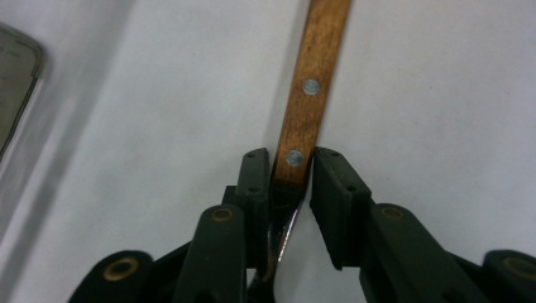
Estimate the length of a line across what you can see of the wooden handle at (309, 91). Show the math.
True size ≈ 1.2 cm
Edge pixels: (291, 87), (327, 95)
Size in the image = √((327 - 291)² + (95 - 87)²) = 37 px
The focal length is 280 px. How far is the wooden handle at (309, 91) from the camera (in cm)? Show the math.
Depth = focal length × true size / size in the image = 280 × 1.2 / 37 = 9.1 cm
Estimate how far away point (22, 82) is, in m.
0.106
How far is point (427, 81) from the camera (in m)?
0.111
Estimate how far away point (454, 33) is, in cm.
11.2
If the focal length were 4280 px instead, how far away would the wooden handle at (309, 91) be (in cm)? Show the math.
Depth = focal length × true size / size in the image = 4280 × 1.2 / 37 = 138.8 cm
